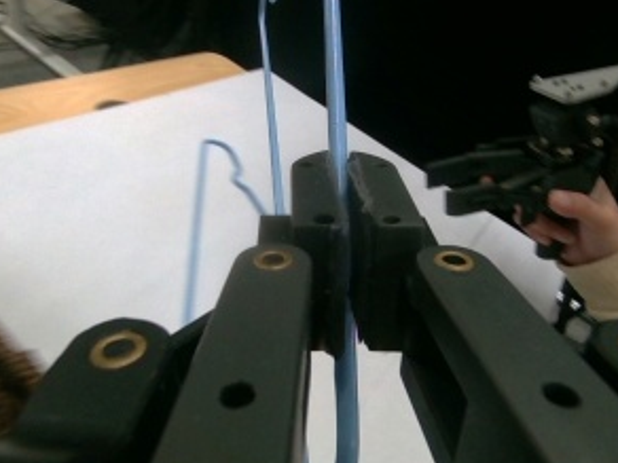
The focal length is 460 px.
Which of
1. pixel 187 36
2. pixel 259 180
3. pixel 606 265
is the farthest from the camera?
pixel 187 36

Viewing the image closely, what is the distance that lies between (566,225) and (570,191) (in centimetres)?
5.1

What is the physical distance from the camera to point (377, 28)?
3.999ft

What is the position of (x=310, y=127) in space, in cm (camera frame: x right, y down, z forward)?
(0.1, -13.8, 61.0)

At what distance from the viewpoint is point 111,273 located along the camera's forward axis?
344 millimetres

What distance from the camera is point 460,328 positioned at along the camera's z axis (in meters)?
0.063

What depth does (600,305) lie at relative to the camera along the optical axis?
16.85 inches

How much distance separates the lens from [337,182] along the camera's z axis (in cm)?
10.6

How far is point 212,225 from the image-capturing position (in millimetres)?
417

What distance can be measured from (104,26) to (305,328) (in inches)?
89.86

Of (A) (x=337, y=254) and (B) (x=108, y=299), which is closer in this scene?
(A) (x=337, y=254)

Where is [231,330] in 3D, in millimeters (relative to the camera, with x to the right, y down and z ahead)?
(-11, 14, 63)

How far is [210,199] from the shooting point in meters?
0.442

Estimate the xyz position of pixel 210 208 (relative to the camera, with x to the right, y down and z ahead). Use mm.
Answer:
(-93, -22, 433)

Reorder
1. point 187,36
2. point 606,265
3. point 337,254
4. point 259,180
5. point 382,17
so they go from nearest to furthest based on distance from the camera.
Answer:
point 337,254 → point 606,265 → point 259,180 → point 382,17 → point 187,36

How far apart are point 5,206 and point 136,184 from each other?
10.5 cm

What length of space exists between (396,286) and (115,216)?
13.75 inches

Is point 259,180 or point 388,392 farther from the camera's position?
point 259,180

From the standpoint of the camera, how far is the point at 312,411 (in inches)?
12.46

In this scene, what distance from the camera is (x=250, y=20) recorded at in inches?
59.38

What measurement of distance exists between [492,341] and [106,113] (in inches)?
20.10

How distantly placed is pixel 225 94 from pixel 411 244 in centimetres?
56.4

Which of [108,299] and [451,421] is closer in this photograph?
[451,421]
